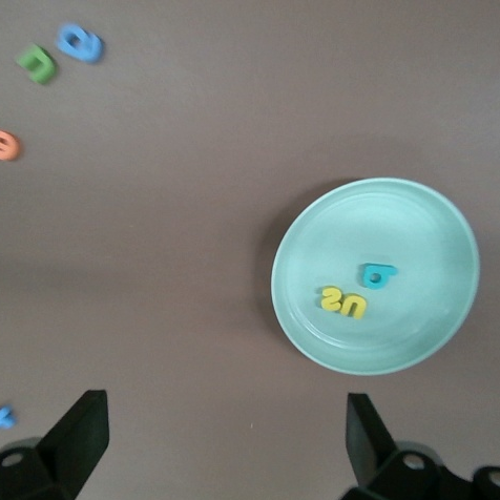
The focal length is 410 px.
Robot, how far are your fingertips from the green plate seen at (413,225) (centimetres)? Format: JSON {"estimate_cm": 29.1}
